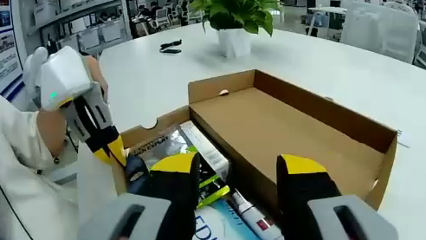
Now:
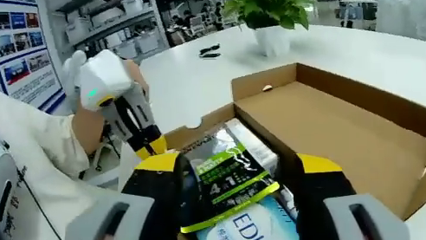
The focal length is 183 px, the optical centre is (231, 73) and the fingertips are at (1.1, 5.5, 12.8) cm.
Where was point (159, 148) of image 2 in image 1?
[116, 149]
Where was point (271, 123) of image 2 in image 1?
[223, 128]
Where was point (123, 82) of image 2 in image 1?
[83, 84]
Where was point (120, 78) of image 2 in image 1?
[80, 79]
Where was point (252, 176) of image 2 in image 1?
[204, 179]
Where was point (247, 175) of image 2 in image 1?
[200, 177]
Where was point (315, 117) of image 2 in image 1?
[268, 125]
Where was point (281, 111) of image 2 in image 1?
[235, 116]
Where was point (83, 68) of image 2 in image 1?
[44, 67]
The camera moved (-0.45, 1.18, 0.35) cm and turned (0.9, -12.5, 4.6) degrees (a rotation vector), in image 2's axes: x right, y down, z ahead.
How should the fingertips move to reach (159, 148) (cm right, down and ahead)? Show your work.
Same point in image 1: (116, 149)
Lens distortion: too large to triangulate
Depth ≈ 23.8 cm
Right of the camera ≈ -10.6 cm
Down from the camera ≈ 11.1 cm
From the fingertips = (right, down, depth) - fingertips = (-10.6, 11.1, 23.8) - (1.1, 5.5, 12.8) = (-11.7, 5.6, 11.0) cm
Would closing now pinch that exact spot? no
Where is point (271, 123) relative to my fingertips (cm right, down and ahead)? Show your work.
Same point in image 1: (223, 128)
Lens distortion: small
Corrected for the turn = (223, 128) rotated by (-0.9, 12.5, -4.6) degrees = (268, 131)
Shift in y = 131 - 123 = 8 px, too small to triangulate
Depth ≈ 23.2 cm
Right of the camera ≈ 5.3 cm
Down from the camera ≈ 6.7 cm
From the fingertips = (right, down, depth) - fingertips = (5.3, 6.7, 23.2) - (1.1, 5.5, 12.8) = (4.2, 1.2, 10.4) cm
Would closing now pinch that exact spot? no
